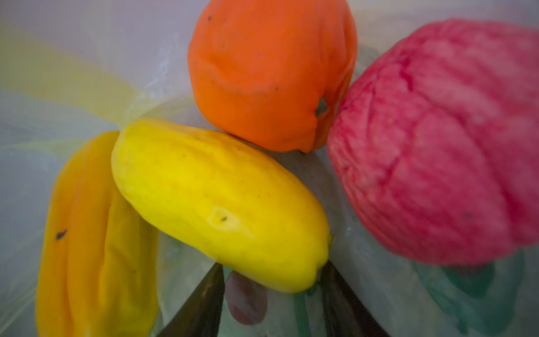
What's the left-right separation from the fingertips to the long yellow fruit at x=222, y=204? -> 17 mm to the left
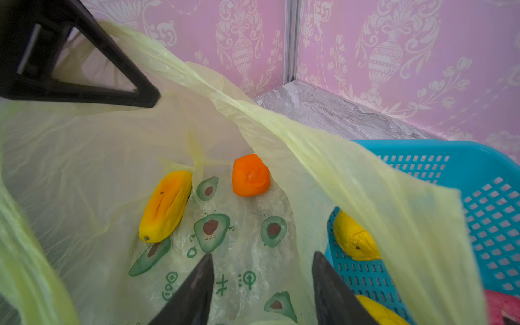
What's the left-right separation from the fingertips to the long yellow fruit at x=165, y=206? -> 152 mm to the left
